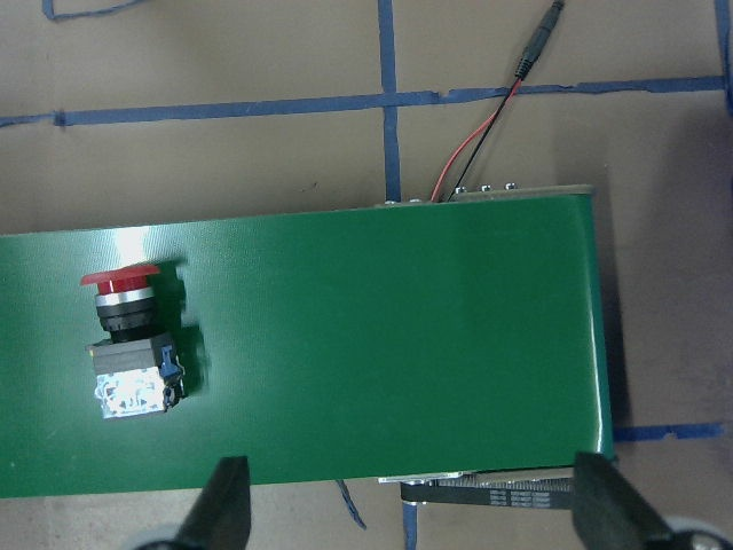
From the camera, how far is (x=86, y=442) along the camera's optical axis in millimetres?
301

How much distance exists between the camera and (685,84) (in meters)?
0.368

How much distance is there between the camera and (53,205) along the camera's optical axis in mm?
378

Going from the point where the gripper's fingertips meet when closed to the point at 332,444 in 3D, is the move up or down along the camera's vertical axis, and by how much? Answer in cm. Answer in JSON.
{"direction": "down", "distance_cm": 3.6}

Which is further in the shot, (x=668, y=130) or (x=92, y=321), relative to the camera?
(x=668, y=130)

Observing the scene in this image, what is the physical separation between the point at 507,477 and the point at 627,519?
0.624 feet

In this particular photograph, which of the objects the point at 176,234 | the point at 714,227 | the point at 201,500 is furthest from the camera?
the point at 714,227

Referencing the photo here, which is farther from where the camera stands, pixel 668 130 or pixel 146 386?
pixel 668 130

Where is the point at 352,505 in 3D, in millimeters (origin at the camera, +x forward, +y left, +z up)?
(366, 11, -159)

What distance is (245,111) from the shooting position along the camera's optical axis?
37.6 cm

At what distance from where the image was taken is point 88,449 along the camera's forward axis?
0.985ft

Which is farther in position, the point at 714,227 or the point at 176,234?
the point at 714,227

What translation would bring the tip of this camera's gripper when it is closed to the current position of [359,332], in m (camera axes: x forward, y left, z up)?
(0.140, 0.017, 0.025)

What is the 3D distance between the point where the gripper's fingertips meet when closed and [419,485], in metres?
0.175

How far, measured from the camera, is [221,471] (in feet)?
0.447

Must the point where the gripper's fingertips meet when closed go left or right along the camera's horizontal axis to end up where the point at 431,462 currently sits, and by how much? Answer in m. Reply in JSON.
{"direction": "right", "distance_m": 0.023}

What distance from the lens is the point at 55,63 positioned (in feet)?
1.250

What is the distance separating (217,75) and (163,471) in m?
0.264

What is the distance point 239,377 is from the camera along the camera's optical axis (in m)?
0.301

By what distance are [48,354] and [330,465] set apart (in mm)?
174

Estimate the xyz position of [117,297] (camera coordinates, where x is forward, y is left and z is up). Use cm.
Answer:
(28.4, 13.4, -1.2)

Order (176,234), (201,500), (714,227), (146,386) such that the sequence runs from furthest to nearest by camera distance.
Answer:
(714,227) > (176,234) > (146,386) > (201,500)

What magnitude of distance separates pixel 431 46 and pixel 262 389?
25.8cm

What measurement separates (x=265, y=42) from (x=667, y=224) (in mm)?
307

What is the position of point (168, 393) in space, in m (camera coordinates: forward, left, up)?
(0.286, 0.107, -0.064)

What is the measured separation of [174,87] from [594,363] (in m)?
0.331

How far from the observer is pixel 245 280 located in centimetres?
30.3
